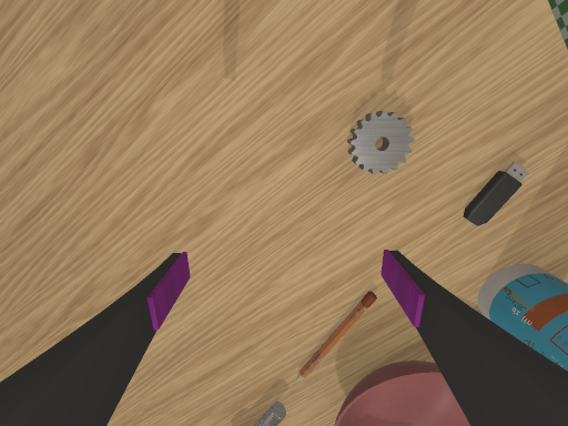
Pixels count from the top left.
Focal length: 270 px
I want to know how far the bowl at pixel (402, 398) is from the camera. Give it in mm. A rough figure will do. Answer in JSON.
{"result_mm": 271}
I want to know how far the plug at pixel (495, 194) is from the camera. Give it in mm. A rough figure will do. Answer in JSON.
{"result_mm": 197}
I want to know how far the pencil at pixel (337, 334) is from the camera. Give it in mm. A rough figure will do. Answer in JSON.
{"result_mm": 241}
I want to know how far the surface at (543, 318) is from the camera. Give it in mm. A rough figure will do. Answer in JSON.
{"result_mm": 181}
I want to know how far the gear at pixel (389, 145) is from the camera. Give it in mm. A rough figure will do. Answer in JSON.
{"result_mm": 183}
I want to know how far the surface at (156, 133) is from the camera. Give it in mm. A rough figure will do. Answer in JSON.
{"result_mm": 194}
How far is the surface at (259, 423) from me, looking through this camera? Give it in mm. A rough figure will do. Answer in JSON.
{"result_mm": 268}
